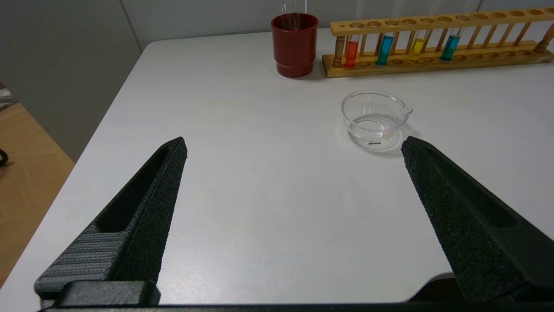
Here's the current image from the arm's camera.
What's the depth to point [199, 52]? 594 mm
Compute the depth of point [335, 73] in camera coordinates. 497 mm
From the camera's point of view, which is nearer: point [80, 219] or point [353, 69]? point [80, 219]
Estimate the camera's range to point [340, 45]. 483 mm
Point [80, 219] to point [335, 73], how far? 441 mm
